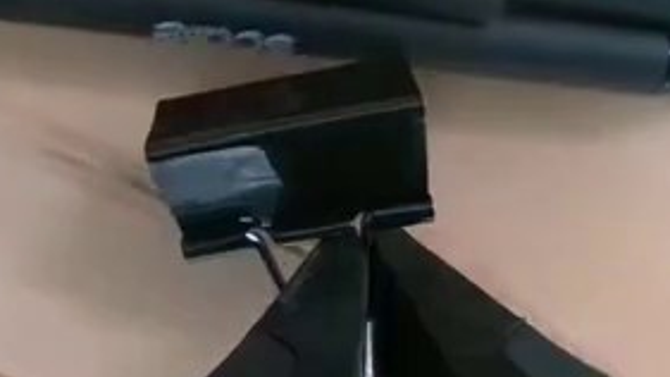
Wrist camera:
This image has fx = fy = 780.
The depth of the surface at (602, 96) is 11cm.
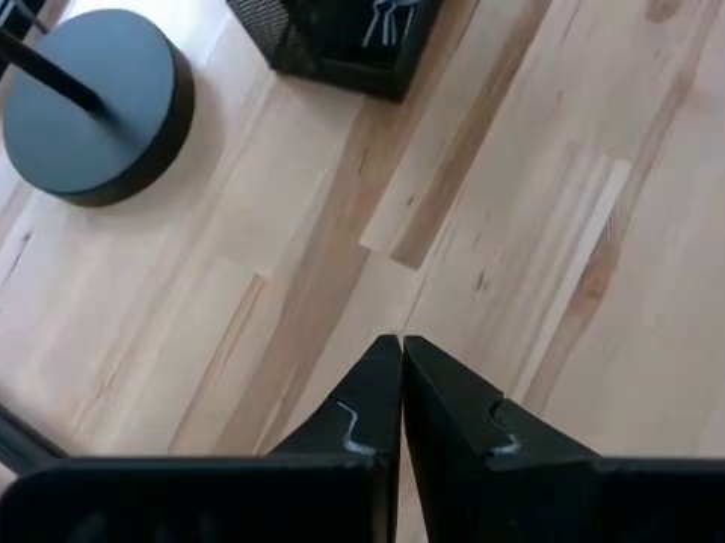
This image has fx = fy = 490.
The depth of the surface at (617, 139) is 29cm.
